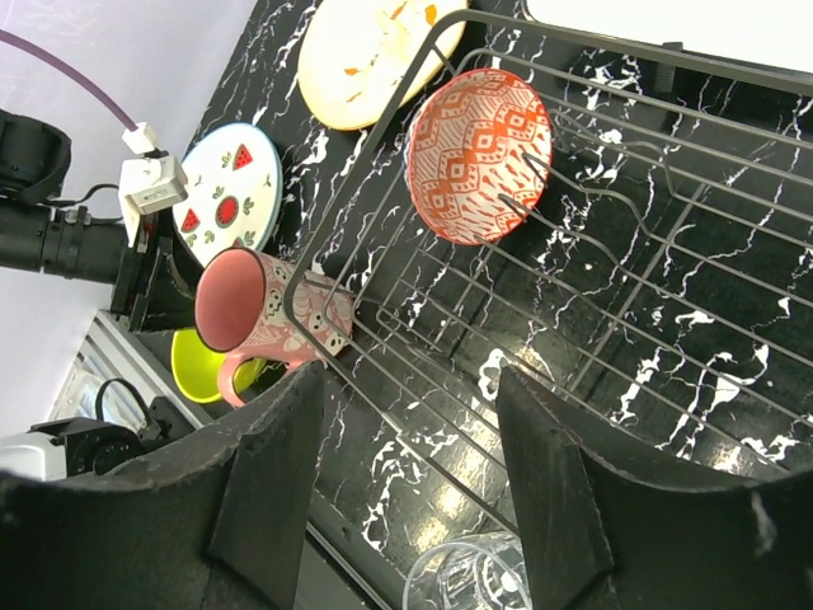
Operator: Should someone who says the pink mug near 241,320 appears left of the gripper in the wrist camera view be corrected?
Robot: no
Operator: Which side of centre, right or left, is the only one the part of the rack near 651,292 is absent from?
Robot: left
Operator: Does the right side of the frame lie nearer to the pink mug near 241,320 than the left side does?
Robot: no
